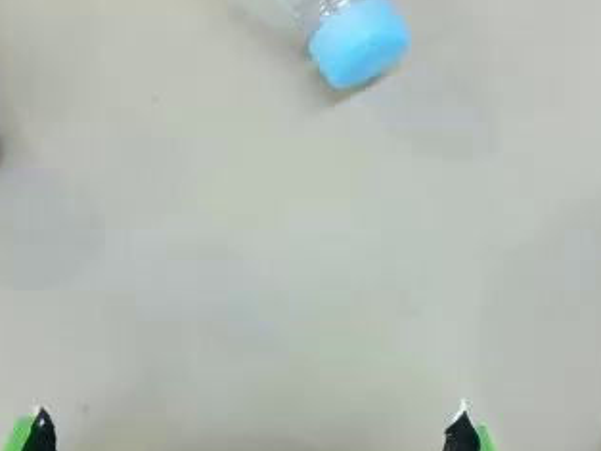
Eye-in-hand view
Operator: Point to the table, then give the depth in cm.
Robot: (217, 241), 25.3 centimetres
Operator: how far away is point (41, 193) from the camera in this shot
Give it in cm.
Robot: 25.7
